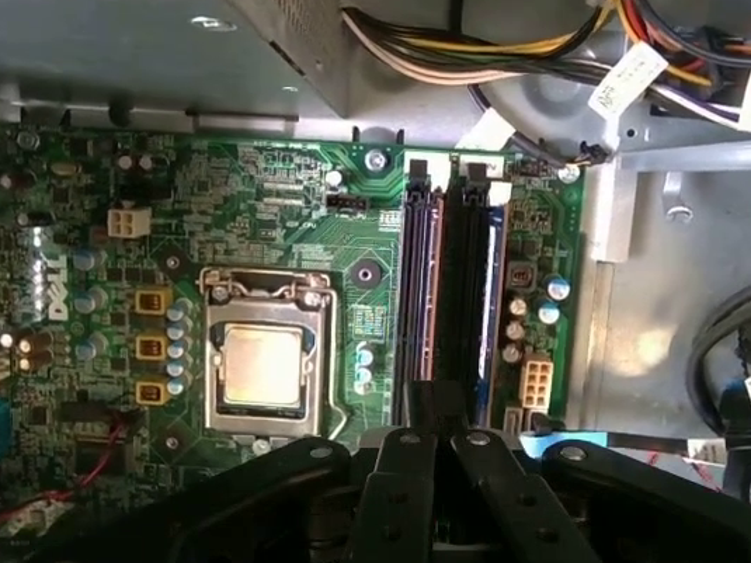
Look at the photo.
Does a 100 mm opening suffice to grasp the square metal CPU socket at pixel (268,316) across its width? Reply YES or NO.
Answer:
YES
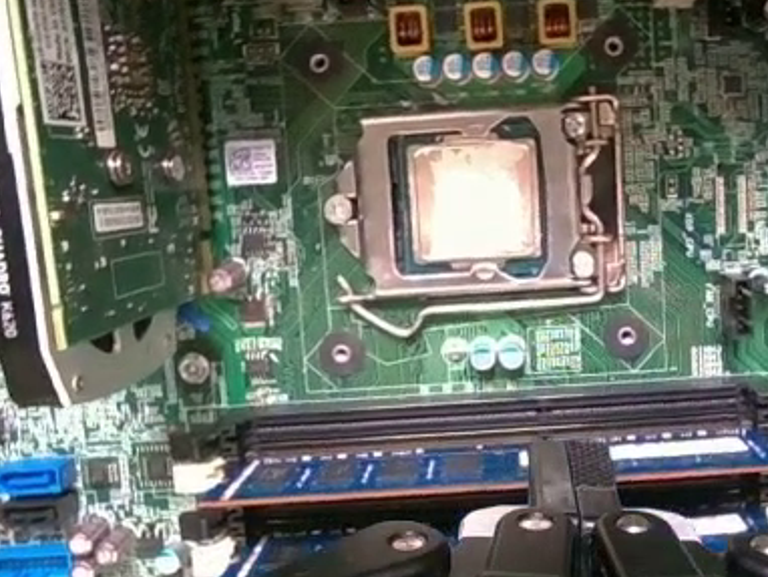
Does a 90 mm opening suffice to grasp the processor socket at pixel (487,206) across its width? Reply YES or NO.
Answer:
YES
